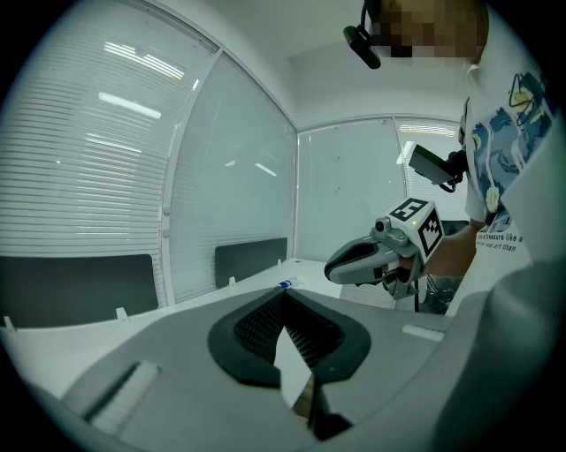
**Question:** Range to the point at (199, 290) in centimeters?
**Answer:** 56.8

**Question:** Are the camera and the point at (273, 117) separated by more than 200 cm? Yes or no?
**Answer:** no

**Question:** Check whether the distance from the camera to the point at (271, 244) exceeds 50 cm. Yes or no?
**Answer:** yes

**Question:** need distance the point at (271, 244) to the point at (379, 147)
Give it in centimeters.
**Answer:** 137.7

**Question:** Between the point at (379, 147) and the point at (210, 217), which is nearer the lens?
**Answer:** point at (210, 217)

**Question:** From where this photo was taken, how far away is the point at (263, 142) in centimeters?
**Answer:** 95.8

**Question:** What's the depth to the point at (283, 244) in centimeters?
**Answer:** 123.3

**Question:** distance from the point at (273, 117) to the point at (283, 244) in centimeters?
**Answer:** 120.6

